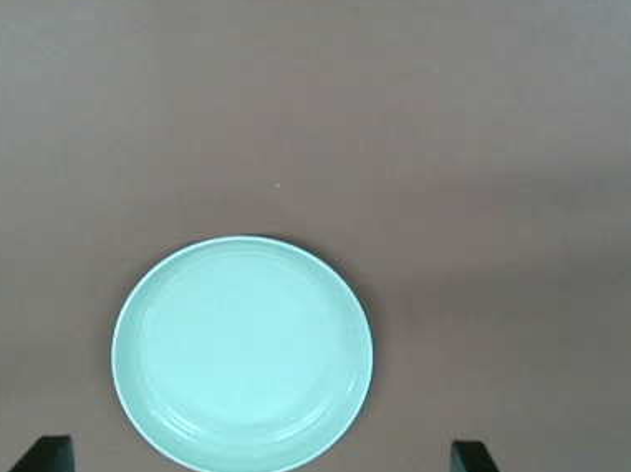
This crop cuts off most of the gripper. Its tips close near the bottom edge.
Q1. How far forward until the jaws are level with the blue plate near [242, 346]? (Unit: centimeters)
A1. ~33.6 centimeters

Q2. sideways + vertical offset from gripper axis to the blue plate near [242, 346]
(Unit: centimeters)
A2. left: 4.0 centimeters, down: 7.9 centimeters

